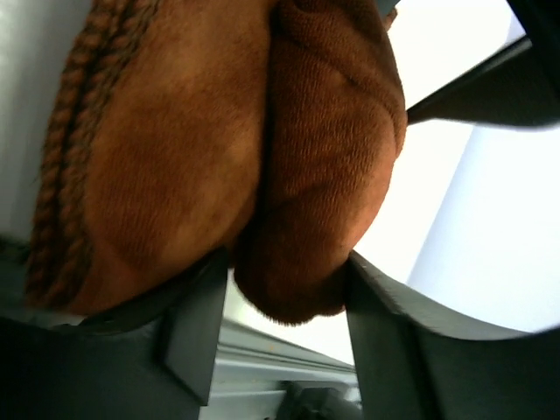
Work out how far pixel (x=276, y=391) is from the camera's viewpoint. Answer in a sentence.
In this image, the depth of pixel (x=276, y=391) is roughly 272 millimeters.
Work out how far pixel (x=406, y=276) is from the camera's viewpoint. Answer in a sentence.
In this image, the depth of pixel (x=406, y=276) is roughly 582 millimeters.
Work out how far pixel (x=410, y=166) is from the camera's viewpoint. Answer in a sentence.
In this image, the depth of pixel (x=410, y=166) is roughly 390 millimeters.
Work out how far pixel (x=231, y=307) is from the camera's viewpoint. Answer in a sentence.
In this image, the depth of pixel (x=231, y=307) is roughly 188 millimeters.
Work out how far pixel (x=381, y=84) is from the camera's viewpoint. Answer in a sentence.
In this image, the depth of pixel (x=381, y=84) is roughly 117 millimeters.
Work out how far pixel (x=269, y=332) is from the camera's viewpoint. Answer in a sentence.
In this image, the depth of pixel (x=269, y=332) is roughly 235 millimeters.
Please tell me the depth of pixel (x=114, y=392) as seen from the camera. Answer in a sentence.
In this image, the depth of pixel (x=114, y=392) is roughly 58 millimeters.
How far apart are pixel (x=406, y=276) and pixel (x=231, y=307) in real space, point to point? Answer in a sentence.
The real-world distance between pixel (x=406, y=276) and pixel (x=231, y=307) is approximately 461 millimeters.
